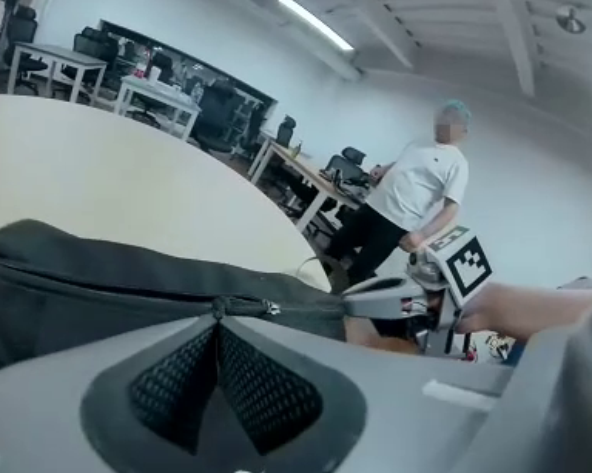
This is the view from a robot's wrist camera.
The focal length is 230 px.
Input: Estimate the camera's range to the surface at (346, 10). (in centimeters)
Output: 255.0 centimeters
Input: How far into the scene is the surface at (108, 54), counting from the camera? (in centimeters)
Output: 222.1 centimeters
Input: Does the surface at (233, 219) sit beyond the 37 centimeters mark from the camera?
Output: Yes
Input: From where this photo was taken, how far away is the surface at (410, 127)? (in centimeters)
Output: 299.6 centimeters
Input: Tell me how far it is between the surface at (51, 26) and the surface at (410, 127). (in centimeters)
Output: 570.9 centimeters
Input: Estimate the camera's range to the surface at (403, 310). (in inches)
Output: 11.2 inches
